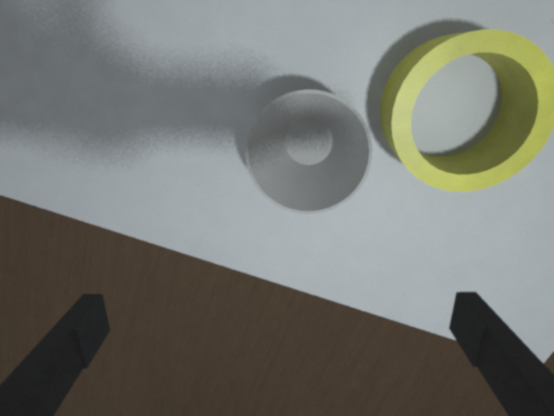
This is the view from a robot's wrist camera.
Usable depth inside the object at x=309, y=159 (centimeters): 4.4
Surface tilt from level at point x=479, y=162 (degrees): 90
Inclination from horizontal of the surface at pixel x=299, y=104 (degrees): 63
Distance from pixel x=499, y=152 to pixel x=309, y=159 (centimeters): 13.4
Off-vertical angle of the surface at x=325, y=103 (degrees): 27
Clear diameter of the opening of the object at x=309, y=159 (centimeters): 8.2
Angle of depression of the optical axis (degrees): 67
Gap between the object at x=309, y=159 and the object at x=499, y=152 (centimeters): 1.3
